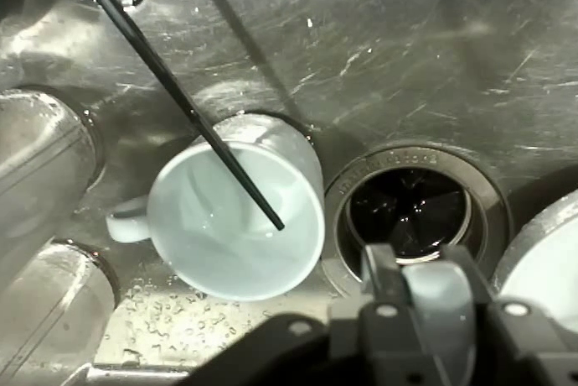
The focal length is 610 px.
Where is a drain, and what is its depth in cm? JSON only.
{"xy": [411, 199], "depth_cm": 37.9}
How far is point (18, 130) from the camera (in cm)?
28.7
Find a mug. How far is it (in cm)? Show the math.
Pixel: (244, 260)
Endpoints: (179, 153), (293, 286)
Apparent span = sqrt((293 - 179)^2 + (286 - 153)^2) = 175 px
True span ≈ 8.8 cm
Depth = focal length * true span / apparent span = 610 * 8.8 / 175 = 30.7 cm
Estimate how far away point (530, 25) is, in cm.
30.6
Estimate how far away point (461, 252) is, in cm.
16.3
